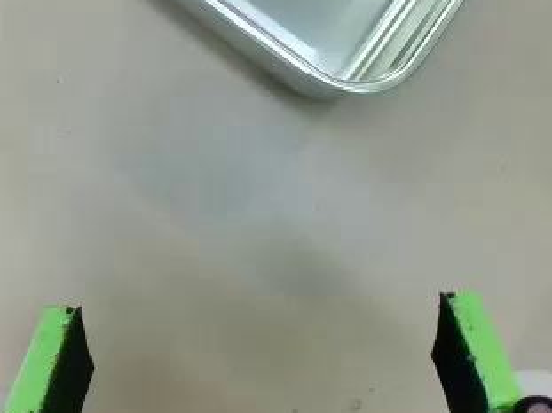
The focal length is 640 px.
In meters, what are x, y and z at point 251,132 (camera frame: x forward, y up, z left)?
(0.257, 0.030, 0.010)

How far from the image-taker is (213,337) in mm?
252

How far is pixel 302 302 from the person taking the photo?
259mm

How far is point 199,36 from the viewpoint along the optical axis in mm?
254

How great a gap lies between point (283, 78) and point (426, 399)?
152 mm

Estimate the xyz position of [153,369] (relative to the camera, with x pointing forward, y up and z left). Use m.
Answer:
(0.247, -0.066, 0.048)

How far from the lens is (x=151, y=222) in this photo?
24.8 centimetres

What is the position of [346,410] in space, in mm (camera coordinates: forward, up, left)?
(262, -87, -31)

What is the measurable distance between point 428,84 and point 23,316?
19.6 centimetres

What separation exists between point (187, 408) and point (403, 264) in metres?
0.11

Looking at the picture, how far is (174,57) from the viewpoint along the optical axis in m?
0.25

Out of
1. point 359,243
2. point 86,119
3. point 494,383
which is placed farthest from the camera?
point 359,243

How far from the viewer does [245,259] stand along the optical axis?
255 millimetres

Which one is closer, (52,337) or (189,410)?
(52,337)

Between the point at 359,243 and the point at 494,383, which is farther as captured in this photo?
the point at 359,243

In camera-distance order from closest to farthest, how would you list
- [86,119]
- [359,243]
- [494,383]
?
1. [494,383]
2. [86,119]
3. [359,243]

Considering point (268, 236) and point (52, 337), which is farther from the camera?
point (268, 236)

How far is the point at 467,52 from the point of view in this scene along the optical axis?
27.7cm

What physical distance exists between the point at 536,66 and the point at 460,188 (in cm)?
7.3

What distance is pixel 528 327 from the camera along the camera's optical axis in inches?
11.04

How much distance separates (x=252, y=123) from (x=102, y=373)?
0.386 ft

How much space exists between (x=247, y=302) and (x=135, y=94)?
0.309 ft

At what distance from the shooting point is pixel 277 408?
257 millimetres
